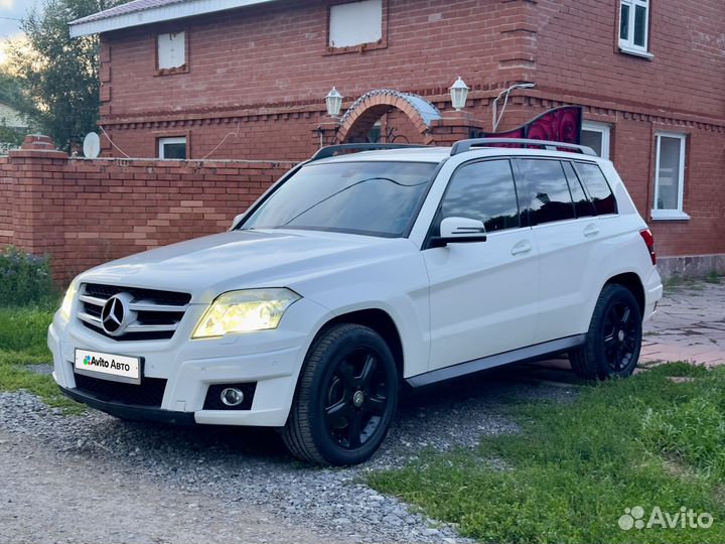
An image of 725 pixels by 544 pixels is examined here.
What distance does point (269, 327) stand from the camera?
4.78 m

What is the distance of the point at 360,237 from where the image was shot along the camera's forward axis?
222 inches

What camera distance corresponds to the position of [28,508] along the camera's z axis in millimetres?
4434

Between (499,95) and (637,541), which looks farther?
(499,95)

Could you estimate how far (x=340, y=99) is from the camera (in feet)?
47.4

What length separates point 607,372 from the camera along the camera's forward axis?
720 centimetres

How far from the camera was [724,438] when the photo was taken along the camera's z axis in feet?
17.7

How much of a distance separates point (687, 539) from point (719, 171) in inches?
571

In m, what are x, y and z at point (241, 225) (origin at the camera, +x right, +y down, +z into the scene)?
(-0.84, -0.32, 6.61)

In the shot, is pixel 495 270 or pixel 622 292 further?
pixel 622 292

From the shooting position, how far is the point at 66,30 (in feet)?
98.6

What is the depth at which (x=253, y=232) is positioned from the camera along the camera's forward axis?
6195 mm

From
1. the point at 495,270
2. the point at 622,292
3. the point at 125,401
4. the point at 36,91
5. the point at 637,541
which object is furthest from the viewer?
the point at 36,91

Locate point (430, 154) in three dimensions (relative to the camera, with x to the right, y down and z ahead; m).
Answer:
(0.45, -0.77, 6.27)

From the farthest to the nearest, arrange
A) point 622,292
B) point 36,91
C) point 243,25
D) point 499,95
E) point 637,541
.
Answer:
point 36,91 > point 243,25 > point 499,95 > point 622,292 > point 637,541

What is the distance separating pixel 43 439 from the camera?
565 cm

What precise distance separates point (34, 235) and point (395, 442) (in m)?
6.68

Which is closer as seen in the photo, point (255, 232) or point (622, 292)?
point (255, 232)

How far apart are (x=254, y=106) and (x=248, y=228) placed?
34.8 ft

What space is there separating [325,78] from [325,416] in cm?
1134

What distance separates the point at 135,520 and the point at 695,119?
14.4m

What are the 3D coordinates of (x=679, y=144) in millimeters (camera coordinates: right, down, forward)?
(5502, -2213, 16609)

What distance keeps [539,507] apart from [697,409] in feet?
6.42
